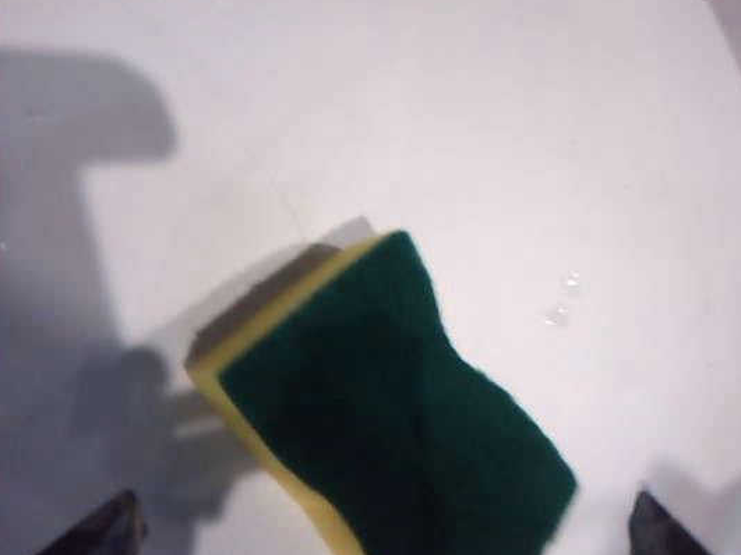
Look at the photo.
Query: Report fingertip-to-sponge range.
Result: 0.083m, roughly.
